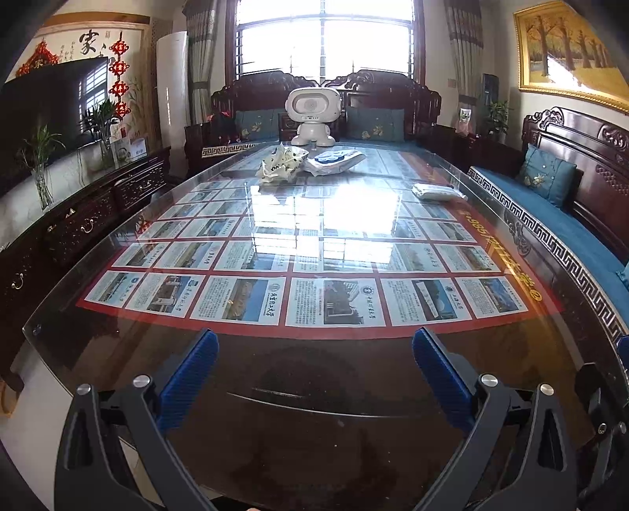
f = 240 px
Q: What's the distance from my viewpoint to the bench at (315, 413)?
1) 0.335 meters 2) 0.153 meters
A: 2) 0.153 meters
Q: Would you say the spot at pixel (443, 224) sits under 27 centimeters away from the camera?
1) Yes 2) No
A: 2) No
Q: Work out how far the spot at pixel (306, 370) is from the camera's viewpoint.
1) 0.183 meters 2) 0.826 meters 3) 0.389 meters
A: 1) 0.183 meters
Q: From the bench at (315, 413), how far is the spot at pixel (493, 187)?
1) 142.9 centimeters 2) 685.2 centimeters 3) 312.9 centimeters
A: 1) 142.9 centimeters
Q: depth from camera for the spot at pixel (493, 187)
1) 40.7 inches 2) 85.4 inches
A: 1) 40.7 inches
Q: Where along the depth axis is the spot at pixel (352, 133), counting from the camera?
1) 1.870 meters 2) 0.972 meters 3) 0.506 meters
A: 1) 1.870 meters
